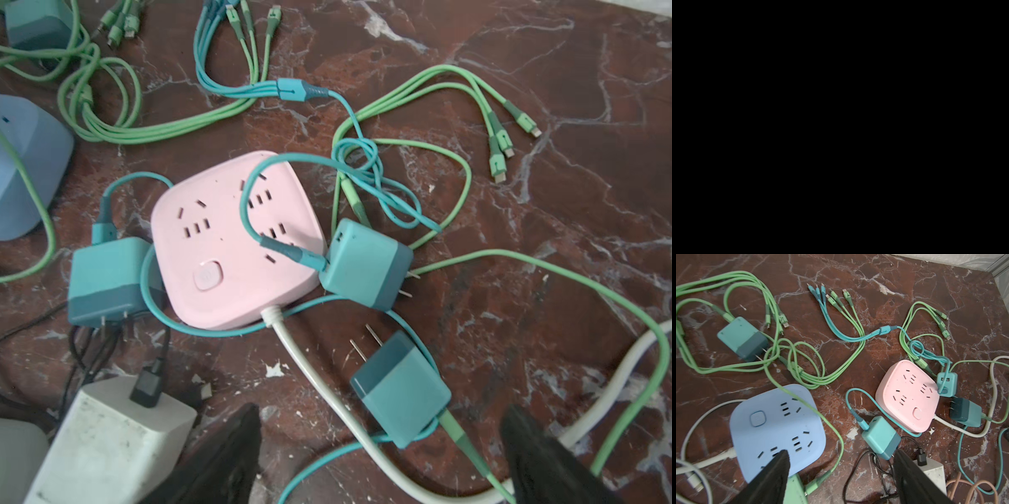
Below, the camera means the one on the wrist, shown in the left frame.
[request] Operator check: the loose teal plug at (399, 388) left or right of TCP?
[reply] Right
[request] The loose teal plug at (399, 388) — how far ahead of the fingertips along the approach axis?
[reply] Around 4.7 cm
